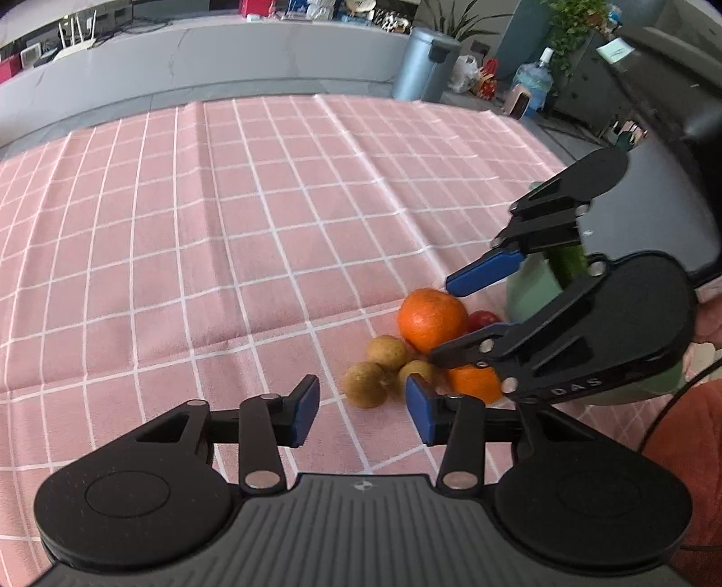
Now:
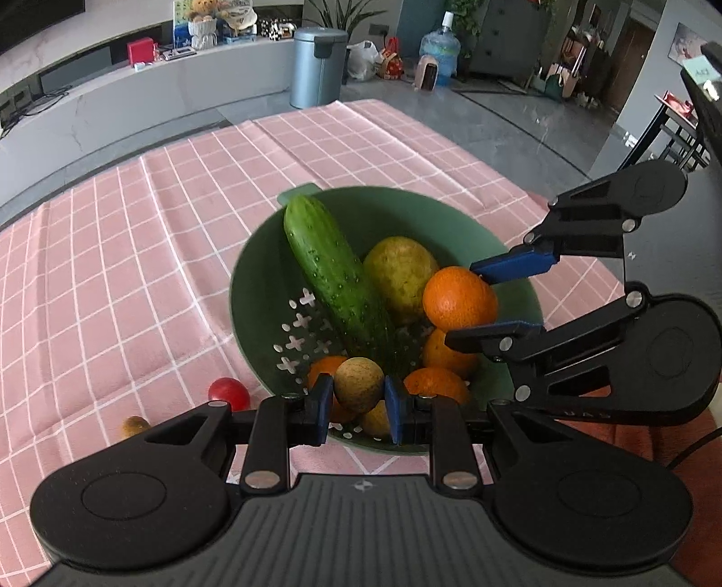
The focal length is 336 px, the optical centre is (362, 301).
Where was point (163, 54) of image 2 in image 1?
[277, 13]
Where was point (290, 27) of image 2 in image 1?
[404, 23]
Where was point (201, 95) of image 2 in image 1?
[307, 63]
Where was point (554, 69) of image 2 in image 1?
[628, 126]
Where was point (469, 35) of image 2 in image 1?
[562, 75]
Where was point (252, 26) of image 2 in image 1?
[368, 11]
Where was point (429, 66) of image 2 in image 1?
[522, 95]
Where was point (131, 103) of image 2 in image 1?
[237, 51]
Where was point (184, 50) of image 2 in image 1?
[299, 16]
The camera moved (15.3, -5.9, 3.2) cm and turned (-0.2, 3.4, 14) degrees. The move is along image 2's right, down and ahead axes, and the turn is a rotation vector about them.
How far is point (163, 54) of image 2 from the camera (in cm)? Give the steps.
Match in image 1: (277, 13)
Lens distortion: too large to triangulate
Depth by eye ≈ 102.3 cm
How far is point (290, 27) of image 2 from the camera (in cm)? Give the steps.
Match in image 1: (404, 23)
Lens distortion: too large to triangulate
Depth by eye ≈ 125.4 cm
